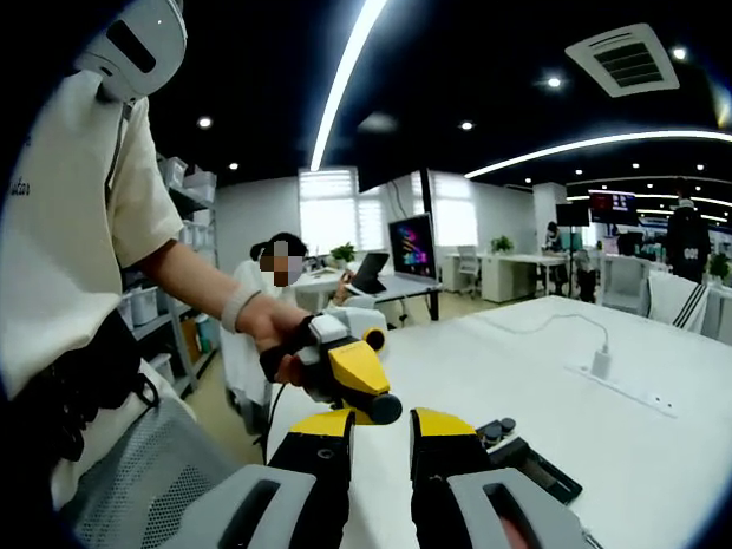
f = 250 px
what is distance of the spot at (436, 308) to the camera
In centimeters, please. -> 100.7 cm
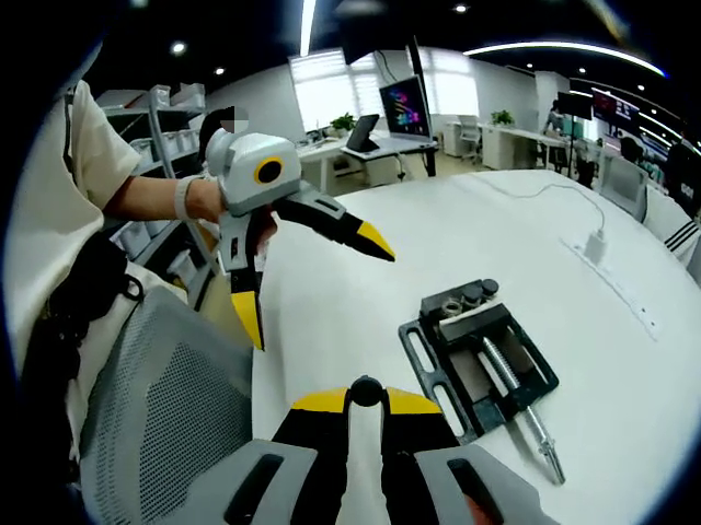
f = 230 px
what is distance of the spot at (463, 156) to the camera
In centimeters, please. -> 384.1 cm
